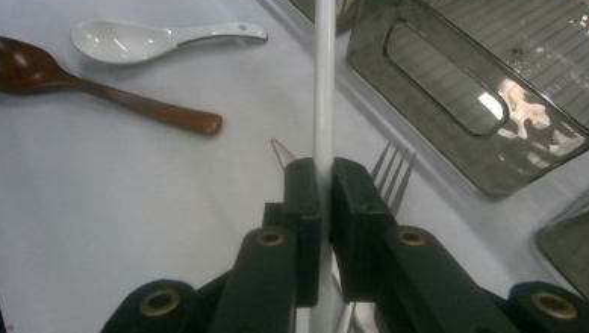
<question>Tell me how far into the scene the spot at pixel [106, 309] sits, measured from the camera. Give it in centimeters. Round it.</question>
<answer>~16 cm</answer>
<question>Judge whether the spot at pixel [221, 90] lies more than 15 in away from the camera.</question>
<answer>No</answer>
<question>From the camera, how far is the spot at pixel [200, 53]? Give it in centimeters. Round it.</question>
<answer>~25 cm</answer>
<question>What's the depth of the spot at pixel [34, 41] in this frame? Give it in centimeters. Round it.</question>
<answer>~24 cm</answer>
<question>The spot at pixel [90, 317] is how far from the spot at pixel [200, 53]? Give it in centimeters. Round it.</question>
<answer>~18 cm</answer>
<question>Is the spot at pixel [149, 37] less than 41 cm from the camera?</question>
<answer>Yes</answer>
